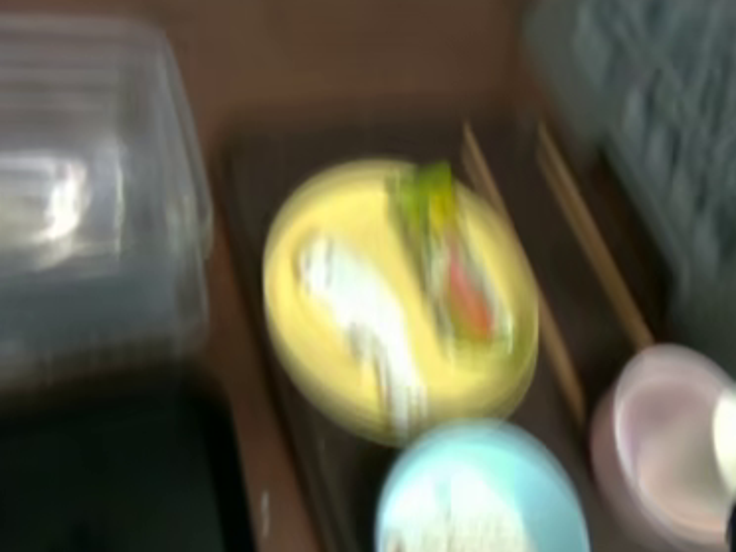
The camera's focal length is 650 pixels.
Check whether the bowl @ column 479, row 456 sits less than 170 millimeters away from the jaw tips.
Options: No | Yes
No
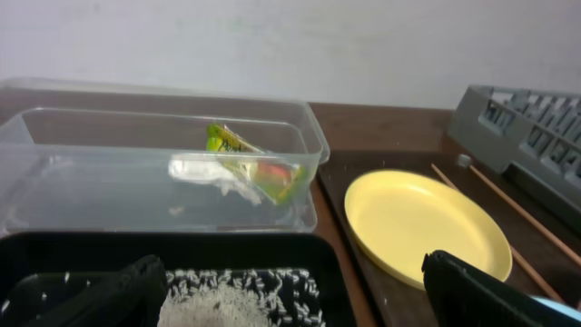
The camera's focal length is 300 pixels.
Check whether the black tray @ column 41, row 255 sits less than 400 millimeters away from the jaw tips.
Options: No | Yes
Yes
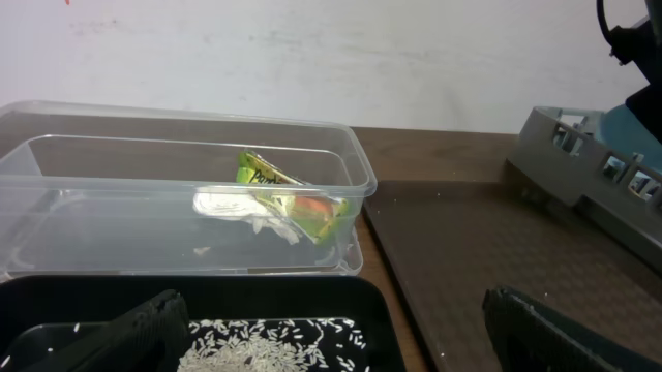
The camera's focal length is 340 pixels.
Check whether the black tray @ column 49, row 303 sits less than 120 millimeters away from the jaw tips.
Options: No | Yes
No
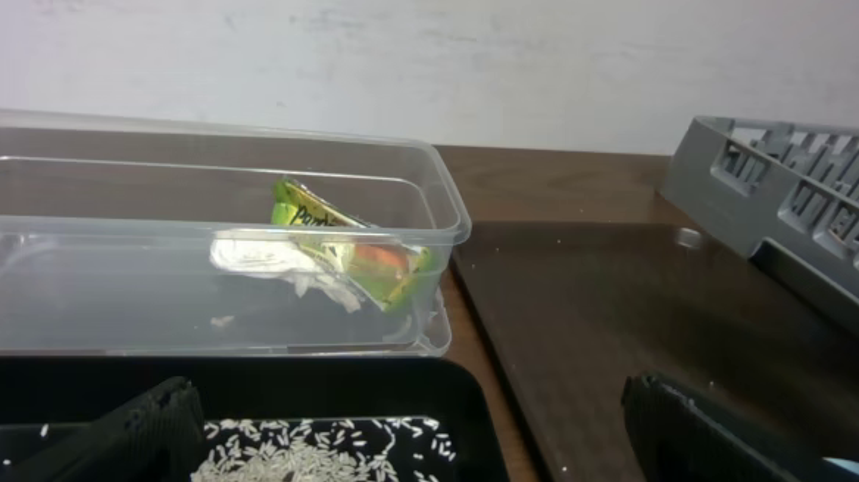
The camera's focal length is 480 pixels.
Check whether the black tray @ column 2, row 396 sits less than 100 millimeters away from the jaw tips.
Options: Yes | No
No
